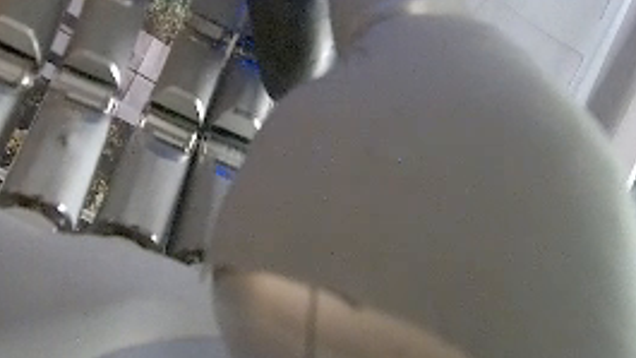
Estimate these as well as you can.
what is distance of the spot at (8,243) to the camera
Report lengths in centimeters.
6.3 centimeters.
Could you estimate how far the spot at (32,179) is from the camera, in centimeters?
About 9.2 centimeters from the camera.
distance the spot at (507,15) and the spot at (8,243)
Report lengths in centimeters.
About 82.1 centimeters apart.
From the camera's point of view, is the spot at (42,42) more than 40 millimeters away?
yes
